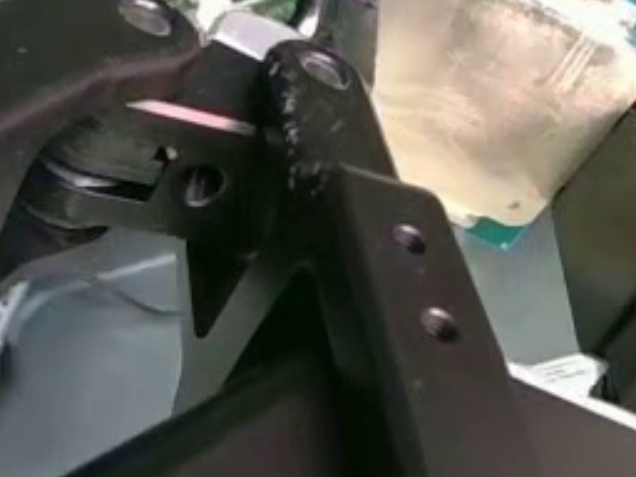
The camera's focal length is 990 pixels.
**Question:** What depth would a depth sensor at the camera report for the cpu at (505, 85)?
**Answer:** Maybe 14.3 centimetres.

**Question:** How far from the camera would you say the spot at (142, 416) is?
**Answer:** Estimated at 31.7 centimetres.

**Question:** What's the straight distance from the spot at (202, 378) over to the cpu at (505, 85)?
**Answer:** roughly 6.7 centimetres

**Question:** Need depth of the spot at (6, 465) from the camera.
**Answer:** About 33.1 centimetres.

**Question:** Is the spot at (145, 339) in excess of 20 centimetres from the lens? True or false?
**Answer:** True.

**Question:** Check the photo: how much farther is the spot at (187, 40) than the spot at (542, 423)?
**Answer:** The gap is 2.1 centimetres.

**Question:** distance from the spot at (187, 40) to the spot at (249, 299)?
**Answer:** About 2.9 centimetres apart.

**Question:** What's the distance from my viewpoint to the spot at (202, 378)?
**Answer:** Roughly 10.3 centimetres from the viewpoint.

